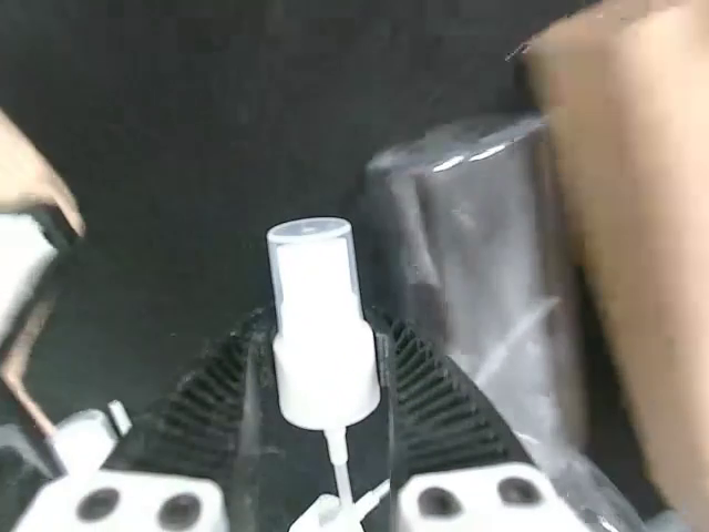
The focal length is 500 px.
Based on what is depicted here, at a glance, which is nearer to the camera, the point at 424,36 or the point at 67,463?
the point at 424,36

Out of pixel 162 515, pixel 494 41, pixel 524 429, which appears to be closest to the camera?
pixel 162 515

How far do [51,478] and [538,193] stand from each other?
189mm

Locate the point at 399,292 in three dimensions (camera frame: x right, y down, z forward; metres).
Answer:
(0.015, 0.009, 0.151)

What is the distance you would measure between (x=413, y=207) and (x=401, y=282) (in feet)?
0.077

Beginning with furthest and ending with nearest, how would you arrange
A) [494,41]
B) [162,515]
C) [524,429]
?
[524,429] > [494,41] > [162,515]

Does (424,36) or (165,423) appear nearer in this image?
(165,423)

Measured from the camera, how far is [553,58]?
0.116 m

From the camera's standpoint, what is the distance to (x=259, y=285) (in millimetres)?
152

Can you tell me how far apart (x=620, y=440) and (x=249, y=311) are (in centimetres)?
12.8

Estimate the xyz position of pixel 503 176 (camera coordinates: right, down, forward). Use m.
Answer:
(0.042, -0.023, 0.136)

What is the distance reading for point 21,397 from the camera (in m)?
0.167

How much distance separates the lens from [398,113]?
0.439 feet

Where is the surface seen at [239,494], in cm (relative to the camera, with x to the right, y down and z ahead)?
(-1.8, 3.9, 8.3)

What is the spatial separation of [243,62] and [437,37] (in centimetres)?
5.0

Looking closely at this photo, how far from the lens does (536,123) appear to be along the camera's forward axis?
0.433ft

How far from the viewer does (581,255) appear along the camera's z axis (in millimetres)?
144

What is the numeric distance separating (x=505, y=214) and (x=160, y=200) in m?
0.098

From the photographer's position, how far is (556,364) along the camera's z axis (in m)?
0.154

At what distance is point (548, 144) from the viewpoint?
0.437ft

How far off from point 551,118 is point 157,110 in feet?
0.340

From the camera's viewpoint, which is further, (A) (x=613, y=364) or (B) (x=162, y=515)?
(A) (x=613, y=364)

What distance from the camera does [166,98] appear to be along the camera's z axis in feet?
0.441
